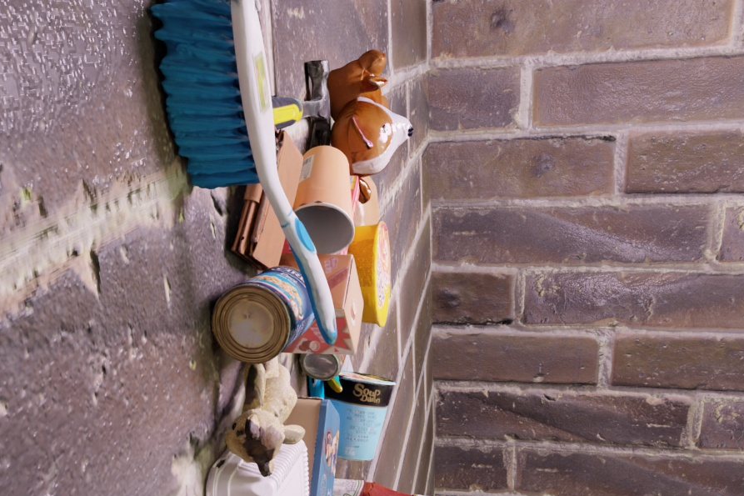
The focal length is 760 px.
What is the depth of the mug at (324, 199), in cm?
88.3
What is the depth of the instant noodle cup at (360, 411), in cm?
112.2
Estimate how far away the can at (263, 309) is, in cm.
72.8
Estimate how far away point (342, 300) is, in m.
0.84
